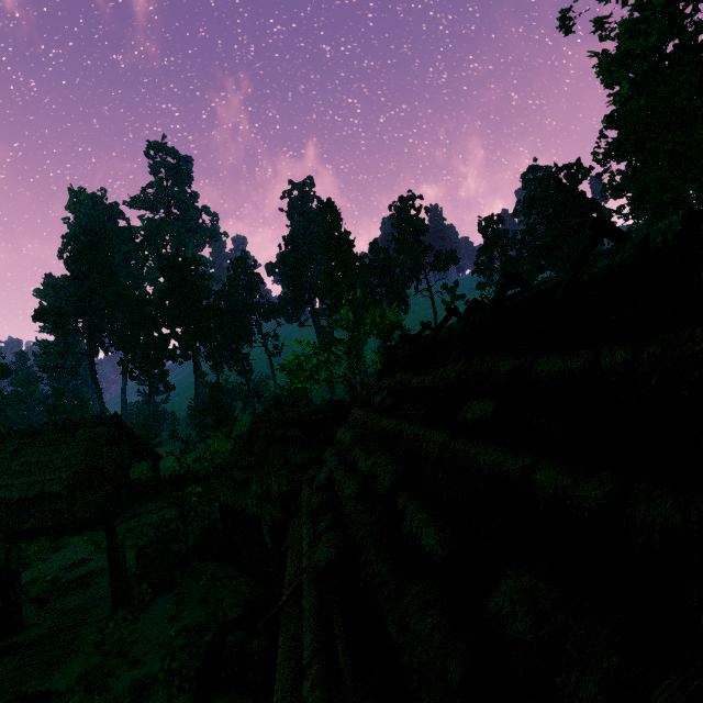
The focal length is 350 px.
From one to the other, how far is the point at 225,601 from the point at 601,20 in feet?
140

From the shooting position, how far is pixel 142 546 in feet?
46.7

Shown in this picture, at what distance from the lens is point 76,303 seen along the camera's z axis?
56250mm

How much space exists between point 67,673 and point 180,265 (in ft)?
176

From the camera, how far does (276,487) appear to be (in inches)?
467

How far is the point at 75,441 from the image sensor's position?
28.0 meters

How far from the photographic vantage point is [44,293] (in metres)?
73.0

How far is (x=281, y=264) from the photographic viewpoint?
2375 inches

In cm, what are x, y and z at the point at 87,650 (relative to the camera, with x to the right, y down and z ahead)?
(-824, 934, 1097)

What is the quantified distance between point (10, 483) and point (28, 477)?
1.30 metres

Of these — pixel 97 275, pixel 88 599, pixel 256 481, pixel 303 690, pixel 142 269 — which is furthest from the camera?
pixel 142 269

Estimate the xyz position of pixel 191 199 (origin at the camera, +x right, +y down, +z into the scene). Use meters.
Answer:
(-34.39, -32.73, 75.62)

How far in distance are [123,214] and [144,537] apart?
7467 centimetres

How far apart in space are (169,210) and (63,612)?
7688 centimetres

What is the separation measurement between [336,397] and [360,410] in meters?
50.4

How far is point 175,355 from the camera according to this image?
52688 mm

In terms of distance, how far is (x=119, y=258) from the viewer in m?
67.4

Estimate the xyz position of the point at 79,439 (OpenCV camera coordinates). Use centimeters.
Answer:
(-2158, 702, 2791)

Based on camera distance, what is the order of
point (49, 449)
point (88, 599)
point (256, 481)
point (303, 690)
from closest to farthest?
point (303, 690)
point (256, 481)
point (88, 599)
point (49, 449)

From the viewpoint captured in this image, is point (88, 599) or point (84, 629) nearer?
point (84, 629)

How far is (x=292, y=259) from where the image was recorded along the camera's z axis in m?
59.2

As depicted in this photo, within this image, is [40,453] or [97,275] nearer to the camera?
[40,453]

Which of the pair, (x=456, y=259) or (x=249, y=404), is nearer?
(x=456, y=259)
